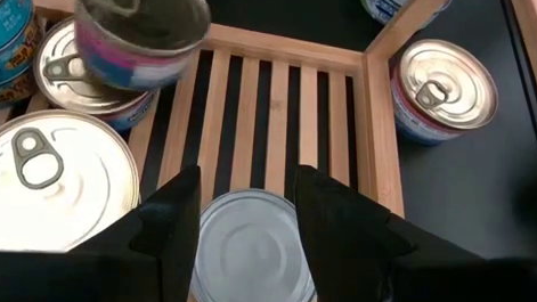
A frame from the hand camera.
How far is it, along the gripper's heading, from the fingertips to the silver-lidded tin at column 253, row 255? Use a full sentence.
To be level with the silver-lidded tin at column 253, row 255, the gripper must still advance 8.6 cm.
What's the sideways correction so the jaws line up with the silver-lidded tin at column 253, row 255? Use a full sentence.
The left/right displacement of the silver-lidded tin at column 253, row 255 relative to the tool tip is 1.3 cm right.
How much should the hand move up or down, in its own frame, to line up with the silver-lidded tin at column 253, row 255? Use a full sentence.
The gripper's vertical error to the silver-lidded tin at column 253, row 255, expressed in its own frame, is 9.8 cm down.
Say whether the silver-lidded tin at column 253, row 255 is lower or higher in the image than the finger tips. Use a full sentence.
The silver-lidded tin at column 253, row 255 is lower in the image.
